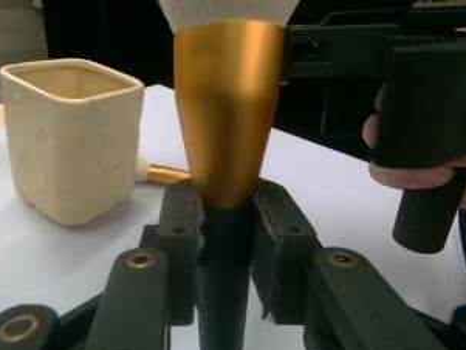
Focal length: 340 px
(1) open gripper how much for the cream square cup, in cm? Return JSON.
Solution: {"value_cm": 9.8}
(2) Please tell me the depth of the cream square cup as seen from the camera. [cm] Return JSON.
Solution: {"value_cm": 21.8}
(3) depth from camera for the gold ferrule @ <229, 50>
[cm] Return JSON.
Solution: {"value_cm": 7.1}
